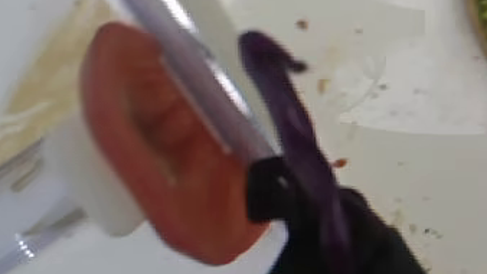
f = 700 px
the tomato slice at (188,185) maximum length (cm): 8.4
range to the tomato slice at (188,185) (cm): 22.7
